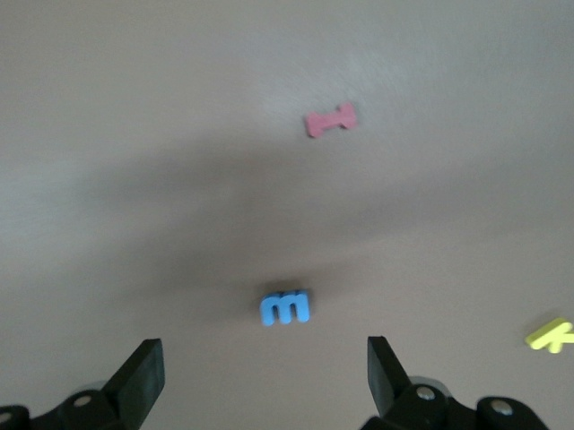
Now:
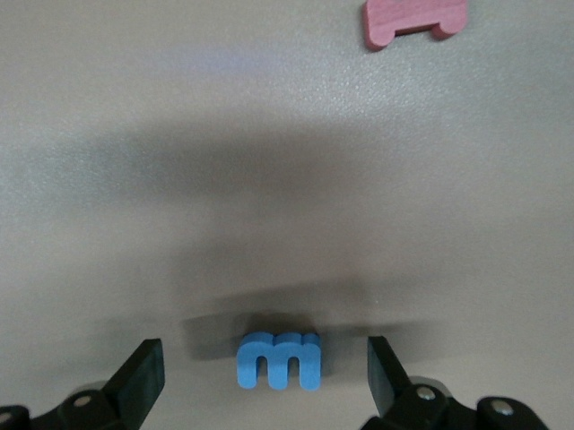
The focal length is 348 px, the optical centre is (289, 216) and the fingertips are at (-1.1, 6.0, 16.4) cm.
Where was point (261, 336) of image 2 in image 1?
[273, 294]
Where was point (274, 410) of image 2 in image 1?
[285, 336]
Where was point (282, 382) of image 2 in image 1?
[288, 318]
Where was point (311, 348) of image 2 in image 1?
[302, 297]
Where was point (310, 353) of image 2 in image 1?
[302, 299]
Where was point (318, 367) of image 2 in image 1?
[307, 307]
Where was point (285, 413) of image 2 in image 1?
[292, 336]
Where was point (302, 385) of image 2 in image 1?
[299, 319]
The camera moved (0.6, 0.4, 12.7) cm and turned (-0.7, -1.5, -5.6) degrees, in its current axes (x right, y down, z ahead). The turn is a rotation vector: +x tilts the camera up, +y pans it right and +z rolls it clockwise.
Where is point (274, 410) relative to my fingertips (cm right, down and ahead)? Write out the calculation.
Same point in image 1: (285, 336)
Lens distortion: small
With the camera's turn undone = (285, 336) rotated by (0.7, 1.5, 5.6) degrees = (283, 331)
Parallax in y = 331 - 410 = -79 px
Pixels from centre = 331 - 216 = 115 px
Depth = (focal length · move down - pixels from centre · move ahead) / parallax = (348 · 0.4 - 115 · 12.7) / (-79) = (139.2 - 1460.5) / (-79) = -1321.3 / (-79) = 16.7 cm
Right of the camera = (x - centre x) · depth / focal length = (274 - 289) · 16.7 / 348 = -0.7 cm
Down from the camera = (y - centre y) · depth / focal length = (410 - 216) · 16.7 / 348 = 9.3 cm
Offset = (right, down, depth) - fingertips = (-0.7, 9.3, 16.7) - (-1.1, 6.0, 16.4) = (0.4, 3.3, 0.3) cm
Would the fingertips close on that exact spot? no
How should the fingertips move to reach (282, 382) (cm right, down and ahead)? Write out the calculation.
Same point in image 1: (288, 318)
Lens distortion: small
With the camera's turn undone = (288, 318) rotated by (0.7, 1.5, 5.6) degrees = (287, 313)
Parallax in y = 313 - 382 = -69 px
Pixels from centre = 313 - 216 = 97 px
Depth = (focal length · move down - pixels from centre · move ahead) / parallax = (348 · 0.4 - 97 · 12.7) / (-69) = (139.2 - 1231.9) / (-69) = -1092.7 / (-69) = 15.8 cm
Right of the camera = (x - centre x) · depth / focal length = (282 - 289) · 15.8 / 348 = -0.3 cm
Down from the camera = (y - centre y) · depth / focal length = (382 - 216) · 15.8 / 348 = 7.5 cm
Offset = (right, down, depth) - fingertips = (-0.3, 7.5, 15.8) - (-1.1, 6.0, 16.4) = (0.8, 1.5, -0.6) cm
Would the fingertips close on that exact spot? maybe
